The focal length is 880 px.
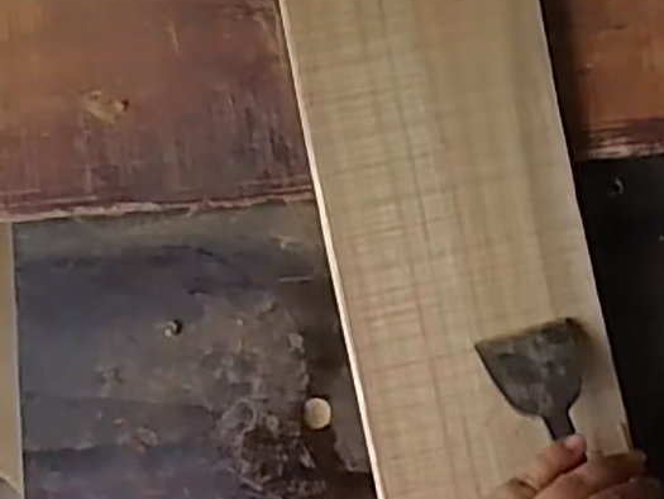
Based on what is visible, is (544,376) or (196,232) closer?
(544,376)

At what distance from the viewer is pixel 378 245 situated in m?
0.497

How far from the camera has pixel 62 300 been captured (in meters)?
0.525

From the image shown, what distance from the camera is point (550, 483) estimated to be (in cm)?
43.4

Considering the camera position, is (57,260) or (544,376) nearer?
(544,376)

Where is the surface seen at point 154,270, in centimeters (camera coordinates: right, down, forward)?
(-10.4, 1.2, 52.6)

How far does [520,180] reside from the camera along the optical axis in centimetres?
49.8

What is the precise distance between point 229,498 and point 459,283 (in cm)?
18.2

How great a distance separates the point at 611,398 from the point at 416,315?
119 millimetres

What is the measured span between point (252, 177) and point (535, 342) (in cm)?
18.6

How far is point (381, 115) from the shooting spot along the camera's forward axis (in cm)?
49.8

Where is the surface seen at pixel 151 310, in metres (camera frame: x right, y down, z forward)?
(-0.106, 0.035, 0.526)

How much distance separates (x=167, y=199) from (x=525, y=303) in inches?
8.36

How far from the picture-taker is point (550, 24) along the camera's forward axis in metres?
0.504

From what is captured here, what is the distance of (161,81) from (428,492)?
0.277 meters

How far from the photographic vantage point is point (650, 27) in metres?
0.513

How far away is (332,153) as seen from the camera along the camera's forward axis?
1.633 feet

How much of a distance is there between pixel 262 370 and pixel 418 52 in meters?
0.206

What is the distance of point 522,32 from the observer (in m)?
0.496

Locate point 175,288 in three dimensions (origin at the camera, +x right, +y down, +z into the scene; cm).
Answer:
(-9.2, 2.2, 52.6)
